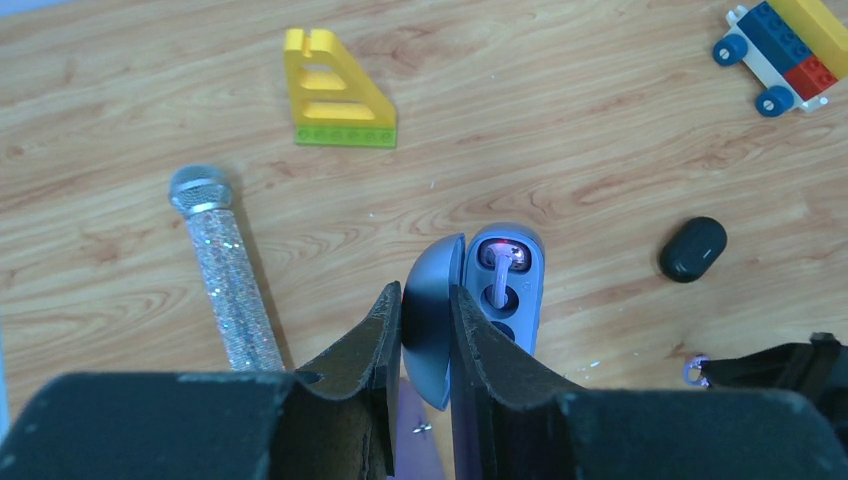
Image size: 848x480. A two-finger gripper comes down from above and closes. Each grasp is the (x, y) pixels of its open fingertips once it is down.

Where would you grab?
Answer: [[660, 229], [712, 273]]

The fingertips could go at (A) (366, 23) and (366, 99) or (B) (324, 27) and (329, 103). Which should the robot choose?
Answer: B

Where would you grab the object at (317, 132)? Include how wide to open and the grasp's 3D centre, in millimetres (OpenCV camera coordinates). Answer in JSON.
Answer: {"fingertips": [[266, 69], [372, 72]], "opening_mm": 79, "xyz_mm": [-83, -127, 317]}

